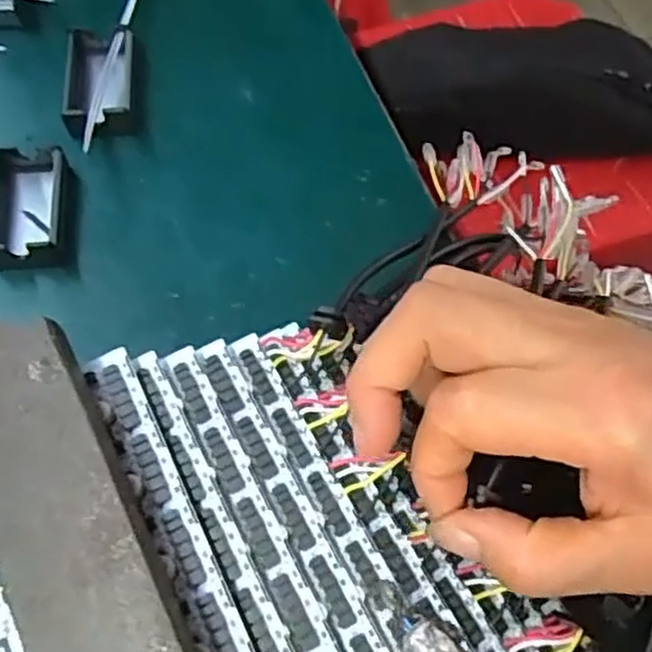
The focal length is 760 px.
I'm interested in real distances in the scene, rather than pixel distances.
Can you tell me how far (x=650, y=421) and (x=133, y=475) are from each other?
0.14m

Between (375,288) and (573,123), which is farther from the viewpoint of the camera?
(573,123)

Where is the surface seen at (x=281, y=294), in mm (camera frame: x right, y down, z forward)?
(-18, -13, 308)

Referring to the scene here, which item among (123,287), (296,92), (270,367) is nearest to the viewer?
(270,367)

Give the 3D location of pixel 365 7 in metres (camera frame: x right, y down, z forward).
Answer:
(0.065, -0.524, 1.244)

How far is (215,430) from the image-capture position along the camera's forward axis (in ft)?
0.77

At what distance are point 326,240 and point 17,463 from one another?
0.542 feet

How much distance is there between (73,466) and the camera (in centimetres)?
19.5

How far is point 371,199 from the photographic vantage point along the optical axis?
0.33 metres

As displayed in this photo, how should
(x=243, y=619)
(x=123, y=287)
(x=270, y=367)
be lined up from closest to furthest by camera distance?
(x=243, y=619) → (x=270, y=367) → (x=123, y=287)

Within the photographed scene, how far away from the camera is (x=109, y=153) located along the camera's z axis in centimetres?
33.9

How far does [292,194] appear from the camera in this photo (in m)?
0.33

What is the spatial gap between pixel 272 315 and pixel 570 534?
0.14m

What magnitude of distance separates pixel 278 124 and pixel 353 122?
0.113ft

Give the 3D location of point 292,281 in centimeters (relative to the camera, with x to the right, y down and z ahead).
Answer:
(-1.4, -1.8, 31.1)

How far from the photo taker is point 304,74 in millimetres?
356

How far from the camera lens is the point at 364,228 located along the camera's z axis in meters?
0.32

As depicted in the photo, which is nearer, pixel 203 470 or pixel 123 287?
pixel 203 470

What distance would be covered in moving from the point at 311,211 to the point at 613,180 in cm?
38.0

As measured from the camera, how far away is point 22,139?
0.34 metres

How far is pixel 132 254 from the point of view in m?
0.32

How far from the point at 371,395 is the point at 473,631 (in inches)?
3.26

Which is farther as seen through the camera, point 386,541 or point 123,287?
point 123,287
